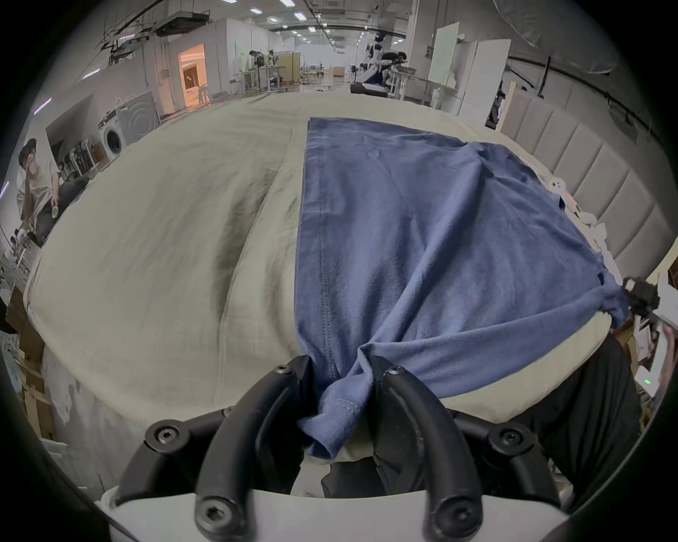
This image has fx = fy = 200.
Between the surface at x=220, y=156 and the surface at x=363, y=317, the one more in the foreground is the surface at x=363, y=317.
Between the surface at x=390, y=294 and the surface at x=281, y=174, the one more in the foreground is the surface at x=390, y=294.
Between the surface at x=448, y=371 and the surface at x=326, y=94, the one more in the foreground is the surface at x=448, y=371.
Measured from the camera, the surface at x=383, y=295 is 15.1 cm away.
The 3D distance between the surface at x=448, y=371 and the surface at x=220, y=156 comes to 36.5 cm.
